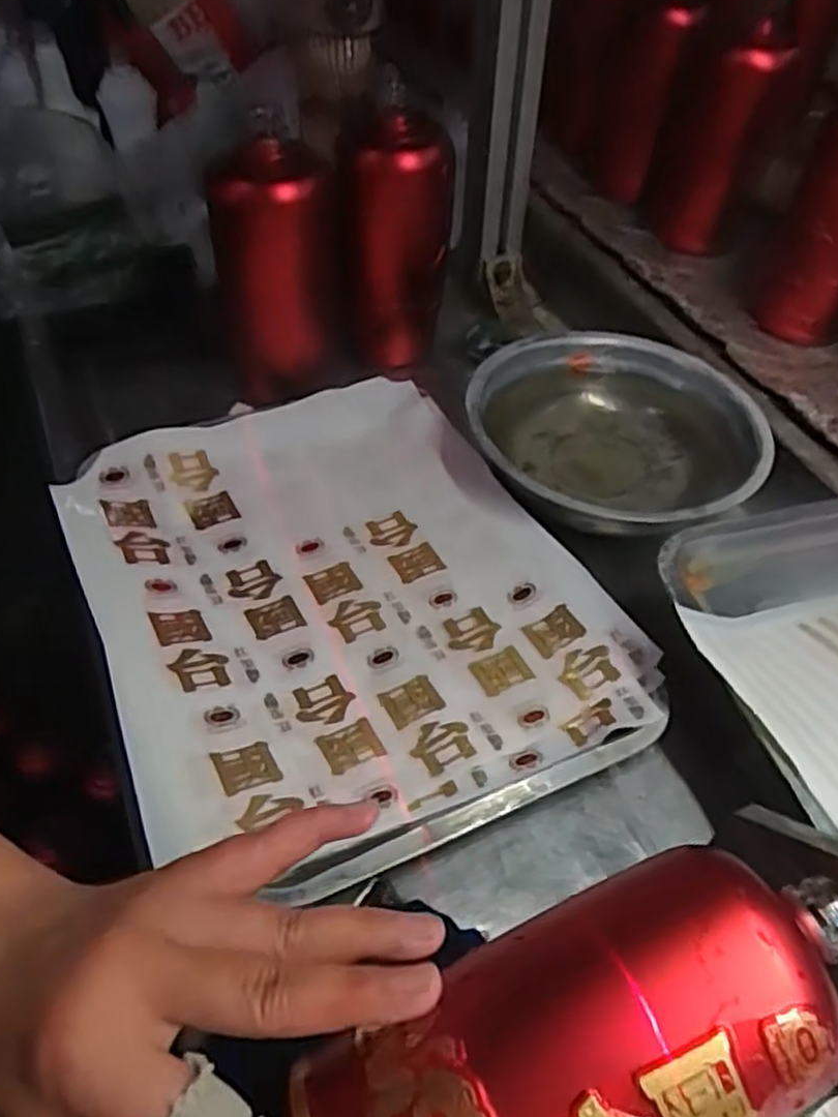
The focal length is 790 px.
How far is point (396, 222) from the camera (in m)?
0.551
